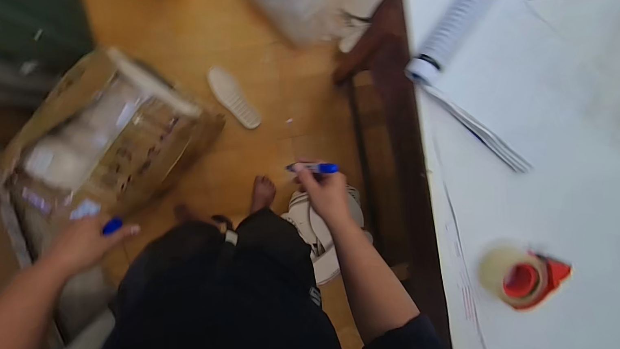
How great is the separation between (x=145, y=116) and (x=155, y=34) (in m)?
0.602

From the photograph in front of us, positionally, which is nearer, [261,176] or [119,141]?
[119,141]

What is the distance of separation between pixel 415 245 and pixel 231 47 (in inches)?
39.82

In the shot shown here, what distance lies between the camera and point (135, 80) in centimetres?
72.9

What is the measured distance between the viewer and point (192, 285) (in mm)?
497

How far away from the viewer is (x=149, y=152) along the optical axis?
0.790m

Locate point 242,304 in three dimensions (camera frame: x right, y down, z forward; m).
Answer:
(-0.122, 0.236, 0.518)

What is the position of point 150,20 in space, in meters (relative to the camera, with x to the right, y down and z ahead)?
(-0.627, -0.608, 1.124)

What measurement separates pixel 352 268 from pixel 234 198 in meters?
0.859

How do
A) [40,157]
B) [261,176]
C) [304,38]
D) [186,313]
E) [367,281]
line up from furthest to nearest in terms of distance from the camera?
[261,176]
[304,38]
[40,157]
[186,313]
[367,281]

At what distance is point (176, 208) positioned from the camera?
47.68 inches

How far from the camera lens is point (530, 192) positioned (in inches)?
43.02

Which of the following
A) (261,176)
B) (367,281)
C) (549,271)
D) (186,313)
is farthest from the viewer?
(261,176)

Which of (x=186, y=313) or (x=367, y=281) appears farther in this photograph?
(x=186, y=313)

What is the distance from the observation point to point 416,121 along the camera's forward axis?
0.536 metres

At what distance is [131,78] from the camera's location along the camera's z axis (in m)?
0.723

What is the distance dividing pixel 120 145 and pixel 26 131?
0.706 feet

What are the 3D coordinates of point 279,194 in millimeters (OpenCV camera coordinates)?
(-134, 86, 1242)

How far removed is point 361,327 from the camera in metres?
0.423

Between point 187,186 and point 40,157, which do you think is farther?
point 187,186

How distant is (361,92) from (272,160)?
1.508ft

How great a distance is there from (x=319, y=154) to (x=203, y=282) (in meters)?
0.799

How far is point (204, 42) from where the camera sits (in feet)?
3.821
